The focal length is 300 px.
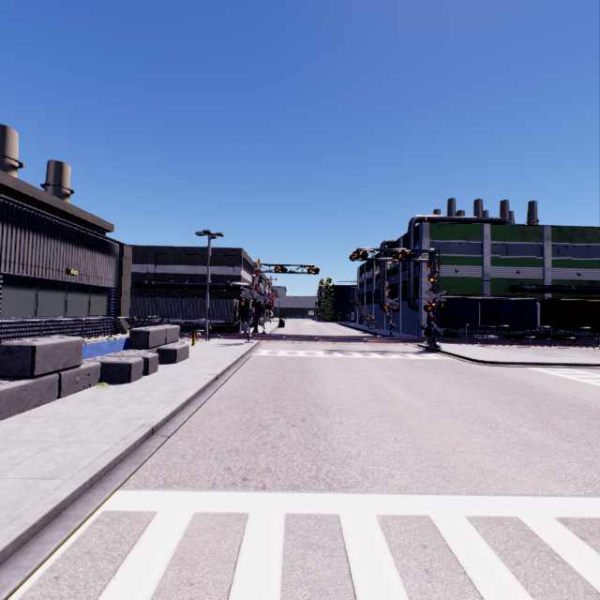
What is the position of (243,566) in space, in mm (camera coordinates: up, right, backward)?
(-3270, -695, -3678)

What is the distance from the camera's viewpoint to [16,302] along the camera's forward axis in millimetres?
10812

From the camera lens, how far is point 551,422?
9.01 meters

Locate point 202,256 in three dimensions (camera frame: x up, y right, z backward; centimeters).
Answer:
(564, -1268, -3884)

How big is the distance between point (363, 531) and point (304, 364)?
13749 mm

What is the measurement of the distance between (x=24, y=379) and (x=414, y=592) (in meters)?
10.2

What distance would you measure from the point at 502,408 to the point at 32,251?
705 inches

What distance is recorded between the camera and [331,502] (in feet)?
16.3

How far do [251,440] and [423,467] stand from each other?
387 centimetres

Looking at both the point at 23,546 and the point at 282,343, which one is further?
the point at 282,343

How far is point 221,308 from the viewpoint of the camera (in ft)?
111

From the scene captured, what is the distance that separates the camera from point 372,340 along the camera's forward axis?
32.7m

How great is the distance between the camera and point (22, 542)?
3.80 m

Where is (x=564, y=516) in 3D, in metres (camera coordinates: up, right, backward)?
(-3.43, 4.20, -4.76)

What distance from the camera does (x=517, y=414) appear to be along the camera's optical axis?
31.6 feet

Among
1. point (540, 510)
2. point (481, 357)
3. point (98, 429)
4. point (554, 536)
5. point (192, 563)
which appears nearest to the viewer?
point (192, 563)

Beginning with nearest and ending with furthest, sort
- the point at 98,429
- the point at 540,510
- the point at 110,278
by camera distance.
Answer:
1. the point at 540,510
2. the point at 98,429
3. the point at 110,278

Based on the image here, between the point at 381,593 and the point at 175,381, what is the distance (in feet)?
34.1

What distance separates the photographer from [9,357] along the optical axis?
27.3 ft

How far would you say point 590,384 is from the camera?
14242mm

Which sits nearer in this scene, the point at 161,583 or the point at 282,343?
the point at 161,583

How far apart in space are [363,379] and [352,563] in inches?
426
